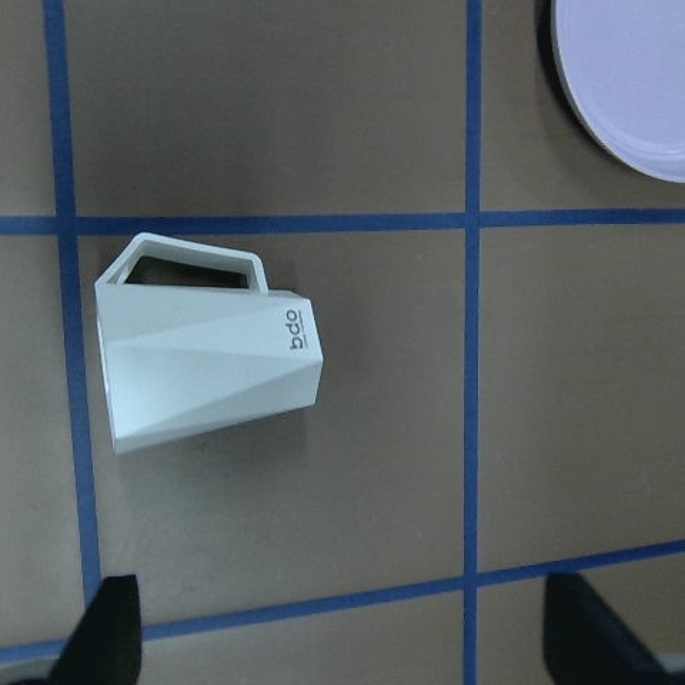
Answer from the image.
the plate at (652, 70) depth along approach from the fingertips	28 cm.
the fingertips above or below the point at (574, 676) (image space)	Above.
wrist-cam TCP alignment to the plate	22 cm to the right, 21 cm up.
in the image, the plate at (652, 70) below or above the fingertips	Above.
